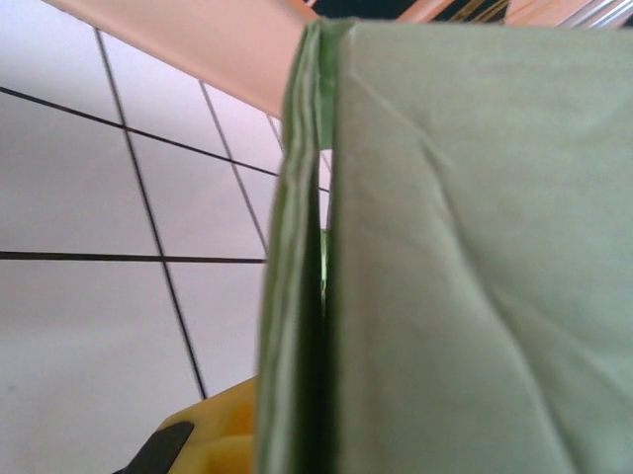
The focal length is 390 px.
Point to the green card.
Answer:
(475, 277)

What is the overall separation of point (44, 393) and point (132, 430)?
0.04m

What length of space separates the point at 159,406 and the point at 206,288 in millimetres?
78

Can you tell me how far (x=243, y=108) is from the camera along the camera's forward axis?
16.57 inches

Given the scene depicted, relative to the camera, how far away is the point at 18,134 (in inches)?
7.84

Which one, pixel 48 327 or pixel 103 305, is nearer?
pixel 48 327

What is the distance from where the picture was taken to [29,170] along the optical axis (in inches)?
7.63

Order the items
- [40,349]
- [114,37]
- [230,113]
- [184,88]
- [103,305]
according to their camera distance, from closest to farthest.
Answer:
[40,349] < [103,305] < [114,37] < [184,88] < [230,113]

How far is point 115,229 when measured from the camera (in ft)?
0.71

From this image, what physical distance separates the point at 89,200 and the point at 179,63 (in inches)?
8.28

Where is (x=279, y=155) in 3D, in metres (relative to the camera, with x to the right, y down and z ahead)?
(-0.039, -0.092, 0.429)

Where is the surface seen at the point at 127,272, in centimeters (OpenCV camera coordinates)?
(-10.0, 1.7, 20.7)

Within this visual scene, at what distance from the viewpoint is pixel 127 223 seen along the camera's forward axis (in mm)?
223

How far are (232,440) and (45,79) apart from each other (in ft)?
0.85

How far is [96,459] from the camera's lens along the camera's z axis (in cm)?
15.3

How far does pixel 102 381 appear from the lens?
17.0 centimetres

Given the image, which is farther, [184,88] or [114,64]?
[184,88]

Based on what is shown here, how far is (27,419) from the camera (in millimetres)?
143
